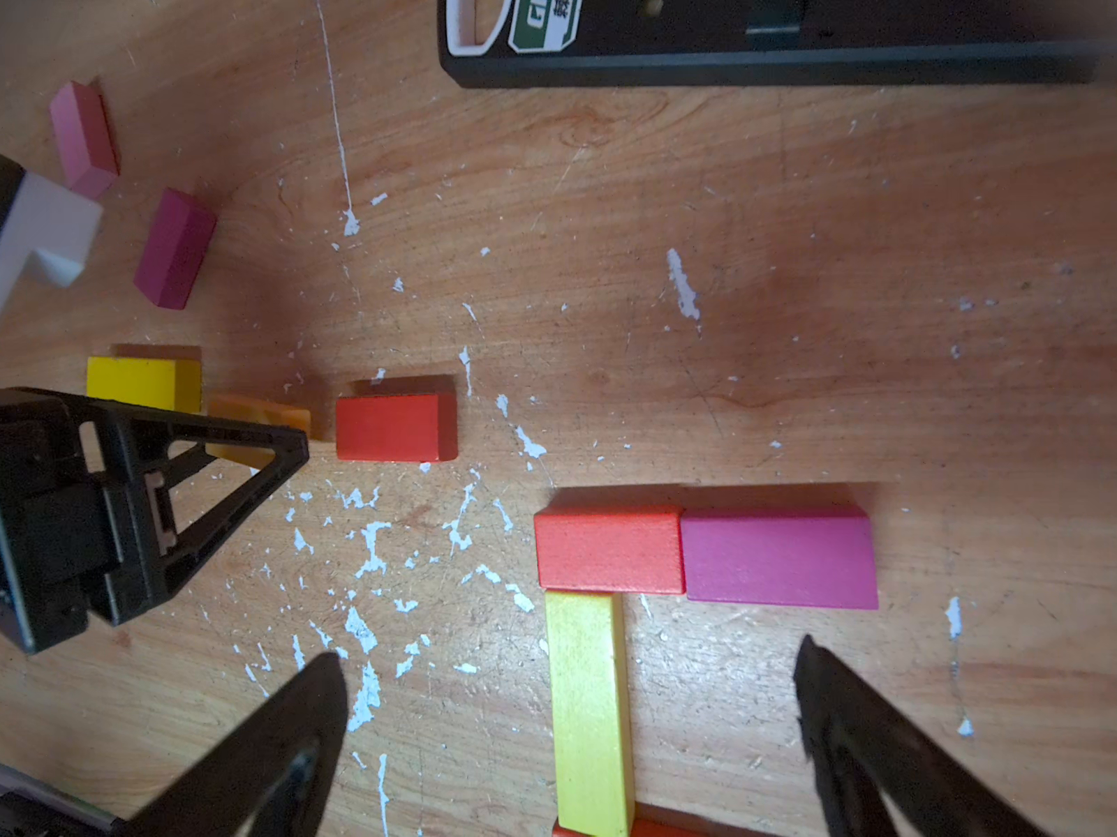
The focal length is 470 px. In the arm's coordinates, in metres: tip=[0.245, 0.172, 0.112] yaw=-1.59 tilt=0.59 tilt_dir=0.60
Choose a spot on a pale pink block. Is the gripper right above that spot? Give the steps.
Pale pink block: at (82, 139)
Where the gripper would land: (659, 558)
Gap right in the picture ≈ -0.377 m
Gap up in the picture ≈ 0.217 m
Picture right, in the arm's axes = (cos(yaw), sin(yaw)) = (cos(-1.59), sin(-1.59)) = (-0.019, -1.000)
Picture up, in the arm's axes = (-sin(yaw), cos(yaw)) = (1.000, -0.019)
Move = gap right * picture right + gap up * picture up = -0.377 * (-0.019, -1.000) + 0.217 * (1.000, -0.019) = (0.224, 0.373) m
New position = tip + move = (0.245, 0.172) + (0.224, 0.373) = (0.469, 0.545) m
Distance to move = sqrt(0.224^2 + 0.373^2) = 0.435 m
Lined up (within 0.02 m)? 0.435 >= 0.02, so no
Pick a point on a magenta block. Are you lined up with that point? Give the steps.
Magenta block: at (779, 554)
Where the gripper would land: (659, 558)
Gap right in the picture ≈ 0.041 m
Gap up in the picture ≈ 0.006 m
Picture right, in the arm's axes = (cos(yaw), sin(yaw)) = (cos(-1.59), sin(-1.59)) = (-0.019, -1.000)
Picture up, in the arm's axes = (-sin(yaw), cos(yaw)) = (1.000, -0.019)
Move = gap right * picture right + gap up * picture up = 0.041 * (-0.019, -1.000) + 0.006 * (1.000, -0.019) = (0.005, -0.041) m
New position = tip + move = (0.245, 0.172) + (0.005, -0.041) = (0.250, 0.131) m
Distance to move = sqrt(0.005^2 + (-0.041)^2) = 0.041 m
Lined up (within 0.02 m)? 0.041 >= 0.02, so no
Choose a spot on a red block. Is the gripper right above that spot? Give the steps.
Red block: at (607, 550)
Where the gripper would land: (659, 558)
Gap right in the picture ≈ -0.020 m
Gap up in the picture ≈ 0.001 m
Picture right, in the arm's axes = (cos(yaw), sin(yaw)) = (cos(-1.59), sin(-1.59)) = (-0.019, -1.000)
Picture up, in the arm's axes = (-sin(yaw), cos(yaw)) = (1.000, -0.019)
Move = gap right * picture right + gap up * picture up = -0.020 * (-0.019, -1.000) + 0.001 * (1.000, -0.019) = (0.001, 0.020) m
New position = tip + move = (0.245, 0.172) + (0.001, 0.020) = (0.246, 0.192) m
Distance to move = sqrt(0.001^2 + 0.020^2) = 0.02002 m
Lined up (within 0.02 m)? 0.02002 >= 0.02, so no
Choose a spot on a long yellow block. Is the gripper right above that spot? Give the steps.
Long yellow block: at (589, 715)
Where the gripper would land: (659, 558)
Gap right in the picture ≈ -0.028 m
Gap up in the picture ≈ -0.062 m
Picture right, in the arm's axes = (cos(yaw), sin(yaw)) = (cos(-1.59), sin(-1.59)) = (-0.019, -1.000)
Picture up, in the arm's axes = (-sin(yaw), cos(yaw)) = (1.000, -0.019)
Move = gap right * picture right + gap up * picture up = -0.028 * (-0.019, -1.000) + (-0.062) * (1.000, -0.019) = (-0.061, 0.029) m
New position = tip + move = (0.245, 0.172) + (-0.061, 0.029) = (0.184, 0.201) m
Distance to move = sqrt((-0.061)^2 + 0.029^2) = 0.068 m
Lined up (within 0.02 m)? 0.068 >= 0.02, so no
